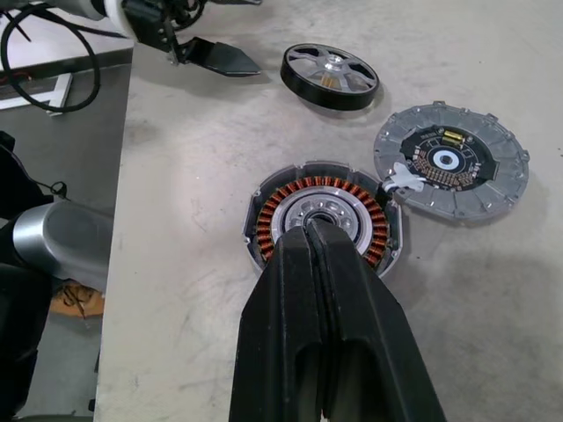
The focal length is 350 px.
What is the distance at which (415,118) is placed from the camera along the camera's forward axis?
0.795 ft

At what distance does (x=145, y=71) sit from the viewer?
0.351 meters

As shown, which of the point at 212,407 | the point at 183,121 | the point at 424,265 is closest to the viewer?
the point at 212,407

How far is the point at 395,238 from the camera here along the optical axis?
19.7 cm

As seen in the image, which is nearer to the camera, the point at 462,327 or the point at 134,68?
the point at 462,327

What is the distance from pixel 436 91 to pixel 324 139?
4.56 inches

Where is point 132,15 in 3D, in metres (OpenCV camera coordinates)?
(-0.118, -0.159, 0.278)

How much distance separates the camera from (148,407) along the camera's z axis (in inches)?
7.18

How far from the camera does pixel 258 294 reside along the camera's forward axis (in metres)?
0.069

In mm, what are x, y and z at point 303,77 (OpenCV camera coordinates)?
(21, -106, 275)

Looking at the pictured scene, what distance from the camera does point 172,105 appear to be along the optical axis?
319 mm

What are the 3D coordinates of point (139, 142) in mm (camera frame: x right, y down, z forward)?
(-118, -58, 295)

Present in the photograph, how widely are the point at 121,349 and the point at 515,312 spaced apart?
0.226 meters

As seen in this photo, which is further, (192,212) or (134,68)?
(134,68)

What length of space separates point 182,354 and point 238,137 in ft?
0.570

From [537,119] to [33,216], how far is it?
49.5cm

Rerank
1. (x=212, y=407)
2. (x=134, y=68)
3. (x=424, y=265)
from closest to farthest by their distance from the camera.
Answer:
(x=212, y=407), (x=424, y=265), (x=134, y=68)

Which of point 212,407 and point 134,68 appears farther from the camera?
point 134,68

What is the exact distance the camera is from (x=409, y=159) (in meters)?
0.228

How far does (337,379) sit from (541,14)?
0.465 metres

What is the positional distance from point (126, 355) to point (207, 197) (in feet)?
0.381

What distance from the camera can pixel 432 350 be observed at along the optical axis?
0.610ft

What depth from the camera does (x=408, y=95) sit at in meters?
0.307
